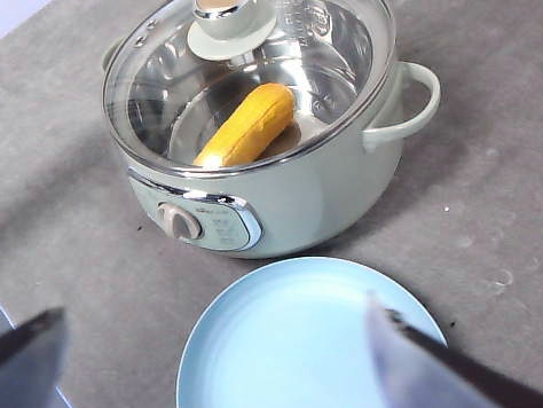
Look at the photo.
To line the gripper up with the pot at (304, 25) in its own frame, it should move 7.7 cm right and 6.5 cm up.
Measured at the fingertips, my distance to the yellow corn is 33.5 cm.
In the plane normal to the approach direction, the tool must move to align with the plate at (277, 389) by 4.5 cm right and 19.1 cm down.
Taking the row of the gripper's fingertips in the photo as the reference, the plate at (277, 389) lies below it.
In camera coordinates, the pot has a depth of 47.1 cm.
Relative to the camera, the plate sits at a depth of 39.4 cm.
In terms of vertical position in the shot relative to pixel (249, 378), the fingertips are further up.
